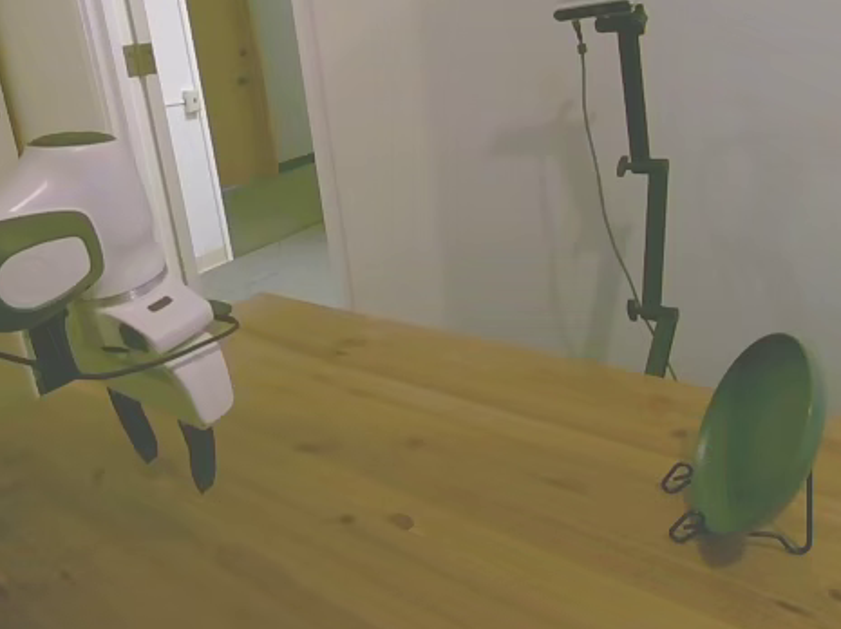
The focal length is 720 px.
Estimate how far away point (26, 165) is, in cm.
55.8
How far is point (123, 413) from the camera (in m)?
0.714
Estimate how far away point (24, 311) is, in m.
0.519
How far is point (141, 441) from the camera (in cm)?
72.7
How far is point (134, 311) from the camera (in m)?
0.599
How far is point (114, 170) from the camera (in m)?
0.577
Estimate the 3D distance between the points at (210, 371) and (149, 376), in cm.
6.8
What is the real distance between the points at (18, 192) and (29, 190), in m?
0.008
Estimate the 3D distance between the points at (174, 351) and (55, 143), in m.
0.193
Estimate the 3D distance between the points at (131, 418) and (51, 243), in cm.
26.1
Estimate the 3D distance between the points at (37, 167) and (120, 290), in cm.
12.0
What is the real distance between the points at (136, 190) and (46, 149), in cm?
7.6
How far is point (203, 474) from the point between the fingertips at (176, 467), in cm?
5.2
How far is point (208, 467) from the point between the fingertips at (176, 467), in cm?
5.4
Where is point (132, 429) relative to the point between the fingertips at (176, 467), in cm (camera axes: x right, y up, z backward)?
-4.4, 3.7, -0.2
